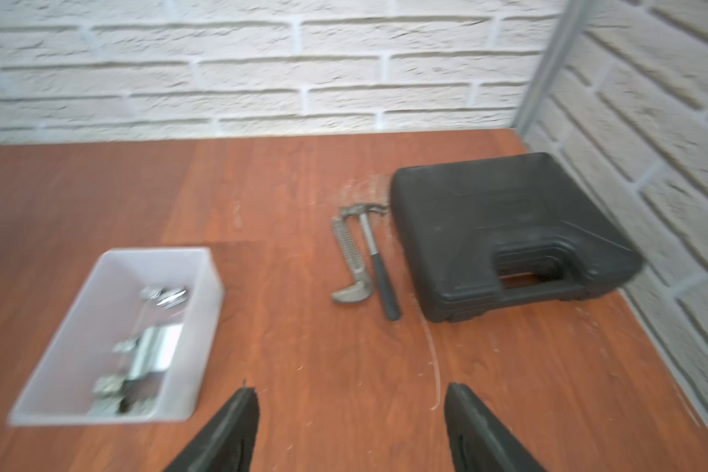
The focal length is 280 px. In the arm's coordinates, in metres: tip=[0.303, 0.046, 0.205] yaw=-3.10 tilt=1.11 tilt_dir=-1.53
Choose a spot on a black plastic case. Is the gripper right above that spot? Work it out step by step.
Black plastic case: pixel (492, 220)
Spot straight below the gripper: (352, 447)
Offset right in the picture ~ 0.166 m
Offset up in the picture ~ 0.208 m
Picture right, in the arm's axes = (cos(yaw), sin(yaw)) = (cos(-3.10), sin(-3.10)) = (-0.999, -0.042)
Picture up, in the arm's axes = (-sin(yaw), cos(yaw)) = (0.042, -0.999)
Move = offset right * picture right + offset up * picture up = 0.166 * (-0.999, -0.042) + 0.208 * (0.042, -0.999) = (-0.157, -0.215) m
Goal = tip + move = (0.303, 0.046) + (-0.157, -0.215) = (0.146, -0.169) m
Length of the move = sqrt((-0.157)**2 + (-0.215)**2) = 0.266 m
Lined up (within 0.02 m)? 0.266 >= 0.02, so no
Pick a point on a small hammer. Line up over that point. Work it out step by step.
Small hammer: pixel (363, 208)
Spot straight below the gripper: (352, 447)
Offset right in the picture ~ 0.012 m
Offset up in the picture ~ 0.269 m
Picture right, in the arm's axes = (cos(yaw), sin(yaw)) = (cos(-3.10), sin(-3.10)) = (-0.999, -0.042)
Picture up, in the arm's axes = (-sin(yaw), cos(yaw)) = (0.042, -0.999)
Move = offset right * picture right + offset up * picture up = 0.012 * (-0.999, -0.042) + 0.269 * (0.042, -0.999) = (-0.001, -0.269) m
Goal = tip + move = (0.303, 0.046) + (-0.001, -0.269) = (0.302, -0.223) m
Length of the move = sqrt((-0.001)**2 + (-0.269)**2) = 0.269 m
Lined up already (within 0.02 m)? 0.269 >= 0.02, so no
